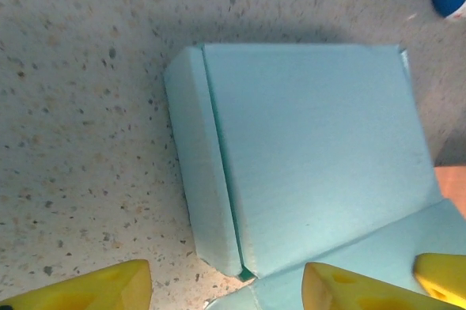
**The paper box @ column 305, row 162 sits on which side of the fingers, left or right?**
From what I can see, right.

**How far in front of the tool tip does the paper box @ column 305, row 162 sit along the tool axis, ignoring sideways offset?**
Estimated 6.7 cm.

